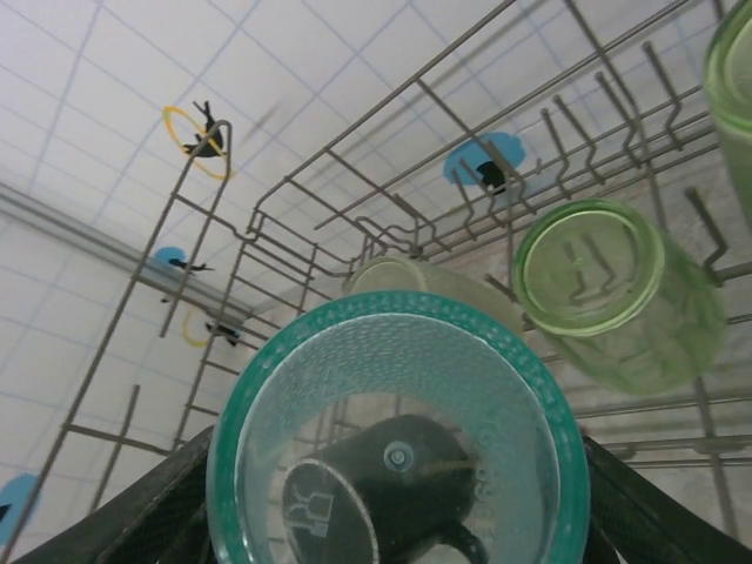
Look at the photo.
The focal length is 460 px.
**Question:** Estimate depth: the teal cup at (x=394, y=354). I need it in inches. Format: JSON
**Answer:** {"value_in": 3.6}

**Question:** Estimate depth: the mug at (x=388, y=482). I need it in inches. Format: JSON
**Answer:** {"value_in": 3.5}

**Question:** Estimate depth: the green cup at (x=617, y=288). I need it in inches. Format: JSON
**Answer:** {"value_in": 7.4}

